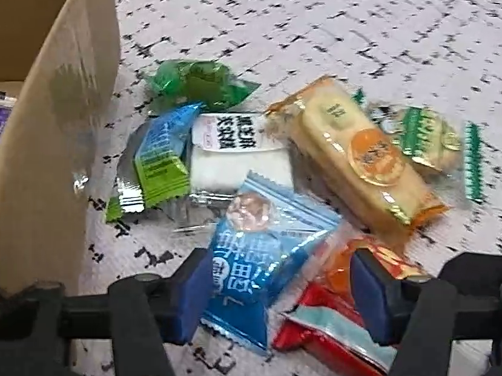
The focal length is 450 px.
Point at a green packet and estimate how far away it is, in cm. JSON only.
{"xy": [180, 81], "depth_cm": 22.9}
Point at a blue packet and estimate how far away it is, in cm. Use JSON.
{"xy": [270, 228], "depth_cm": 17.9}
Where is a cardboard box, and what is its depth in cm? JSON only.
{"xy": [25, 16], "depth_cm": 21.8}
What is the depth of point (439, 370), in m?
0.06
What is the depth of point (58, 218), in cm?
13.8
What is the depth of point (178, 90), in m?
0.23
